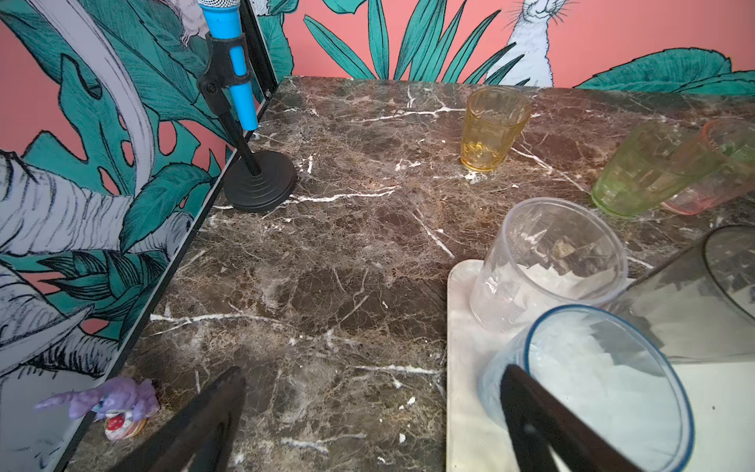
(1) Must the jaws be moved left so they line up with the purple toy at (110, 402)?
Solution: yes
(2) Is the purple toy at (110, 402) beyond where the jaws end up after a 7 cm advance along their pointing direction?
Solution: yes
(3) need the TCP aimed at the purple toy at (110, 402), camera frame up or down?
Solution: down
